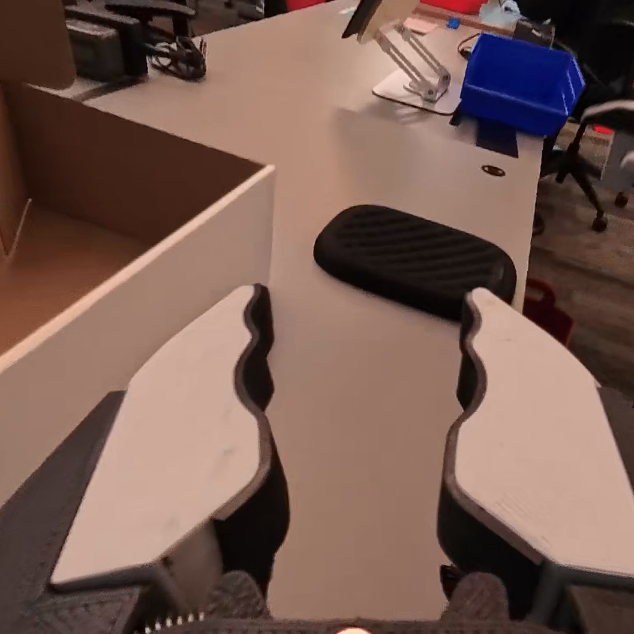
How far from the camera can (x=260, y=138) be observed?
63.2 centimetres

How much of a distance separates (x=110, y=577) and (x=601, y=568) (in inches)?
2.47

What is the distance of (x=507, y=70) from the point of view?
107.5 cm

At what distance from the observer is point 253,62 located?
0.952m

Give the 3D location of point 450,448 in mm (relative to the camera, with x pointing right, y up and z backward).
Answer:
(22, -22, -77)

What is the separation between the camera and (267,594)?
0.740 feet

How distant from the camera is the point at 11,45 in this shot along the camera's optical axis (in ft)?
1.221

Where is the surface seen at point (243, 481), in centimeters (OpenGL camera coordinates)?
(-1.0, -2.5, -7.4)

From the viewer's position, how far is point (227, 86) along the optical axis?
0.778m

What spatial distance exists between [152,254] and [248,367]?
0.530 ft

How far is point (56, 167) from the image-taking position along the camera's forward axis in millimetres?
418

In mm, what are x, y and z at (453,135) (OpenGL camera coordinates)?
(248, 319, -836)

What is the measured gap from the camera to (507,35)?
1623 millimetres

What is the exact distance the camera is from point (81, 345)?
0.216m

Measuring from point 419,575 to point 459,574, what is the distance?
0.021m
